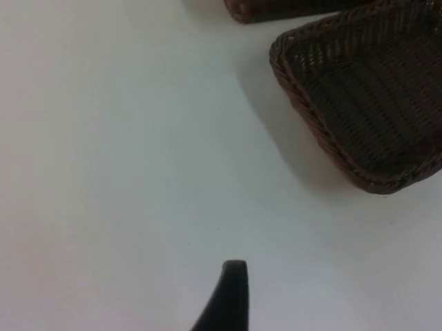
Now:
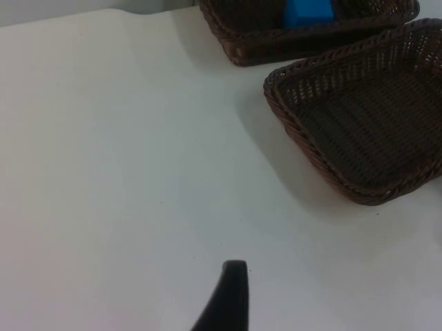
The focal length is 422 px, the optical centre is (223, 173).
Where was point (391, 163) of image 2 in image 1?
[404, 141]
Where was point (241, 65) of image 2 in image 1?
[243, 22]
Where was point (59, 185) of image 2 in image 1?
[41, 160]
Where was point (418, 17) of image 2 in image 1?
out of view
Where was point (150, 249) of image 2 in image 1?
[142, 234]
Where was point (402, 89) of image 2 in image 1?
[419, 56]
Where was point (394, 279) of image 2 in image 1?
[399, 268]
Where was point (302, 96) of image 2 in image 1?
[312, 63]
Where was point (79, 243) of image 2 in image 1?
[65, 226]
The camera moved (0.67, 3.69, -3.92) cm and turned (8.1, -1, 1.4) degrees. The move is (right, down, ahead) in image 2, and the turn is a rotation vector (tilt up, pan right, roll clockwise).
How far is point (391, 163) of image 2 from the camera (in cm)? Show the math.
In image 1: (404, 141)
Lens distortion: small
With the camera's turn undone = (404, 141) rotated by (-8.1, 1, -1.4) degrees = (412, 196)
Disparity in y = 196 − 163 = 33 px
Pixels from centre = 196 − 173 = 23 px
Depth = (focal length × move down − pixels from centre × move ahead) ÷ disparity = (422 × 3.69 − 23 × (-3.92)) ÷ 33 = (1557.18 − (-90.16)) ÷ 33 = 1647.34 ÷ 33 = 49.9 cm
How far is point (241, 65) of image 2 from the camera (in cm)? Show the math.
In image 1: (243, 22)
Lens distortion: small
With the camera's turn undone = (243, 22) rotated by (-8.1, 1, -1.4) degrees = (247, 86)
Disparity in y = 86 − 65 = 21 px
Pixels from centre = 86 − 173 = -87 px
Depth = (focal length × move down − pixels from centre × move ahead) ÷ disparity = (422 × 3.69 − (-87) × (-3.92)) ÷ 21 = (1557.18 − 341.04) ÷ 21 = 1216.14 ÷ 21 = 57.9 cm
